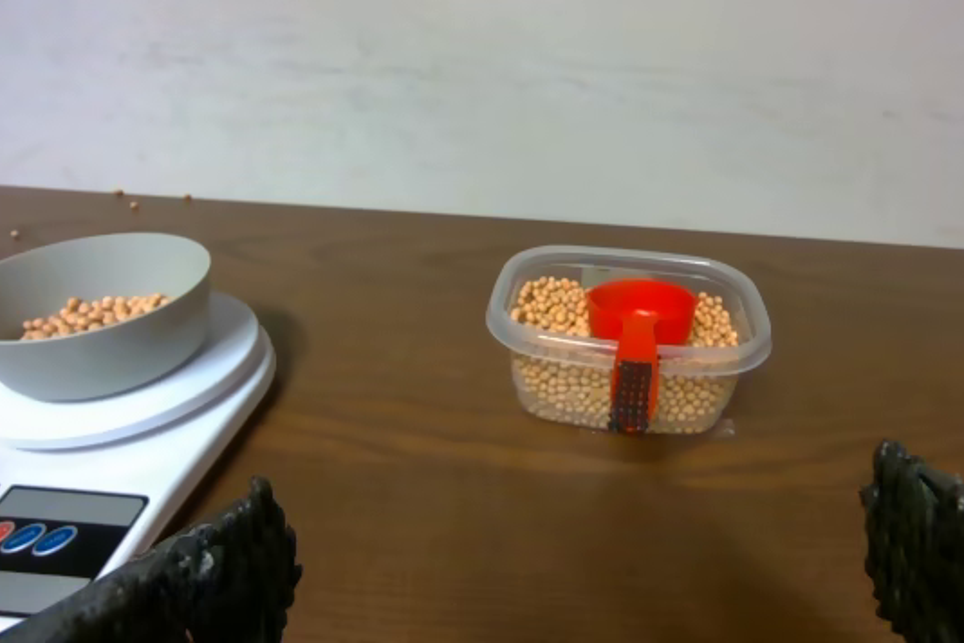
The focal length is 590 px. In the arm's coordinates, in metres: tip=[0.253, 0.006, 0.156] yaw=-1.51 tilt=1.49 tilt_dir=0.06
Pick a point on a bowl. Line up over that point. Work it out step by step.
Bowl: at (92, 363)
Spot straight below the gripper: below the picture
Gap right in the picture ≈ -0.221 m
Gap up in the picture ≈ 0.163 m
Picture right, in the arm's axes = (cos(yaw), sin(yaw)) = (cos(-1.51), sin(-1.51)) = (0.061, -0.998)
Picture up, in the arm's axes = (-sin(yaw), cos(yaw)) = (0.998, 0.061)
Move = gap right × picture right + gap up × picture up = -0.221 × (0.061, -0.998) + 0.163 × (0.998, 0.061) = (0.149, 0.231) m
New position = tip + move = (0.253, 0.006) + (0.149, 0.231) = (0.402, 0.237) m
Distance to move = √(0.149² + 0.231²) = 0.275 m
Lined up before the move (within 0.02 m)? 0.275 ≥ 0.02, so no
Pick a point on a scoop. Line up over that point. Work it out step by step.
Scoop: at (627, 297)
Spot straight below the gripper: below the picture
Gap right in the picture ≈ 0.045 m
Gap up in the picture ≈ 0.257 m
Picture right, in the arm's axes = (cos(yaw), sin(yaw)) = (cos(-1.51), sin(-1.51)) = (0.061, -0.998)
Picture up, in the arm's axes = (-sin(yaw), cos(yaw)) = (0.998, 0.061)
Move = gap right × picture right + gap up × picture up = 0.045 × (0.061, -0.998) + 0.257 × (0.998, 0.061) = (0.259, -0.029) m
New position = tip + move = (0.253, 0.006) + (0.259, -0.029) = (0.512, -0.023) m
Distance to move = √(0.259² + (-0.029)²) = 0.261 m
Lined up before the move (within 0.02 m)? 0.261 ≥ 0.02, so no
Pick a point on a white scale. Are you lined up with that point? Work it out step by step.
White scale: at (98, 463)
Spot straight below the gripper: below the picture
Gap right in the picture ≈ -0.218 m
Gap up in the picture ≈ 0.142 m
Picture right, in the arm's axes = (cos(yaw), sin(yaw)) = (cos(-1.51), sin(-1.51)) = (0.061, -0.998)
Picture up, in the arm's axes = (-sin(yaw), cos(yaw)) = (0.998, 0.061)
Move = gap right × picture right + gap up × picture up = -0.218 × (0.061, -0.998) + 0.142 × (0.998, 0.061) = (0.128, 0.226) m
New position = tip + move = (0.253, 0.006) + (0.128, 0.226) = (0.381, 0.232) m
Distance to move = √(0.128² + 0.226²) = 0.260 m
Lined up (within 0.02 m)? 0.260 ≥ 0.02, so no
